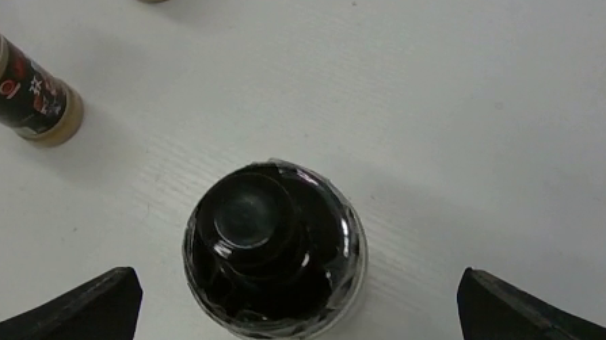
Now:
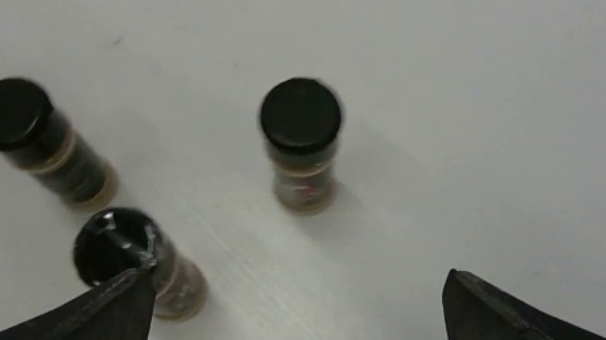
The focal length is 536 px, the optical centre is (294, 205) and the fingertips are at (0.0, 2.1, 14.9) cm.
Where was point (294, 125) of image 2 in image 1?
out of view
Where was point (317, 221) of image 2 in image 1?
[178, 3]
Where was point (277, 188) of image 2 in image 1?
out of view
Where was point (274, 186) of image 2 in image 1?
out of view
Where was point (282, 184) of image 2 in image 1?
out of view
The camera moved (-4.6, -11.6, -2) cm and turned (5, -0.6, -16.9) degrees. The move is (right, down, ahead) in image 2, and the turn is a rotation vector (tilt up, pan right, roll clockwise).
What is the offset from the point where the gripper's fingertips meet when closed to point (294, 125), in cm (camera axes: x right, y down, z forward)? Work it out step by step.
Same point in image 1: out of view, so can't triangulate
Depth by eye ~ 25.2 cm
Right of the camera = (x - centre x) * depth / focal length = (294 - 294) * 25.2 / 536 = 0.0 cm
Down from the camera = (y - centre y) * depth / focal length = (125 - 205) * 25.2 / 536 = -3.8 cm
From the fingertips = (right, down, depth) - fingertips = (0.0, -3.8, 25.2) - (0.0, 2.1, 14.9) = (0.0, -5.9, 10.3) cm
Between the fingers? no
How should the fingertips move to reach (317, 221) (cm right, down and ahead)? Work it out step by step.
Same point in image 1: (178, 3)
Lens distortion: small
Corrected for the turn = (178, 3) rotated by (-5, 0.6, 16.9) degrees = (242, 31)
Shift in y = 31 - 221 = -190 px
Pixels from centre = 31 - 205 = -174 px
Depth = (focal length * move down - pixels from centre * move ahead) / shift = (536 * (-11.6) - (-174) * (-2)) / (-190) = (-6217.6 - 348) / (-190) = -6565.6 / (-190) = 34.6 cm
Right of the camera = (x - centre x) * depth / focal length = (317 - 294) * 34.6 / 536 = 1.5 cm
Down from the camera = (y - centre y) * depth / focal length = (221 - 205) * 34.6 / 536 = 1.0 cm
From the fingertips = (right, down, depth) - fingertips = (1.5, 1.0, 34.6) - (0.0, 2.1, 14.9) = (1.5, -1.1, 19.7) cm
Between the fingers? no
